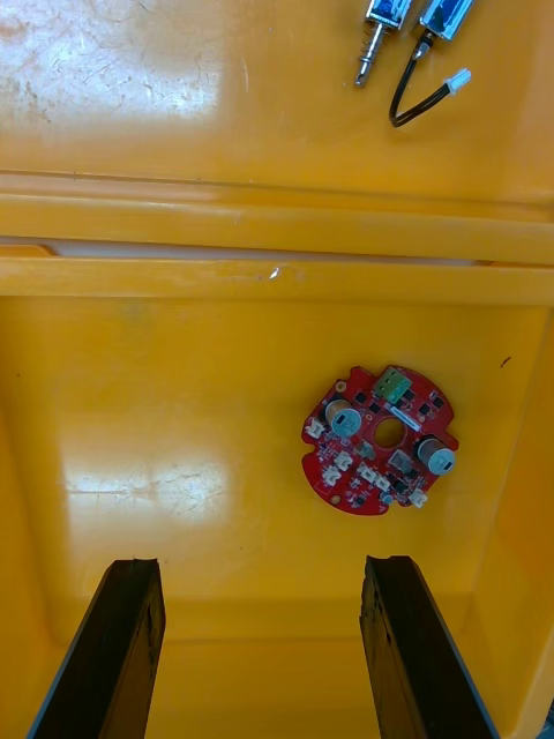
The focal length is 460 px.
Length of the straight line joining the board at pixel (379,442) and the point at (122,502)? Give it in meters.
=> approximately 0.158m
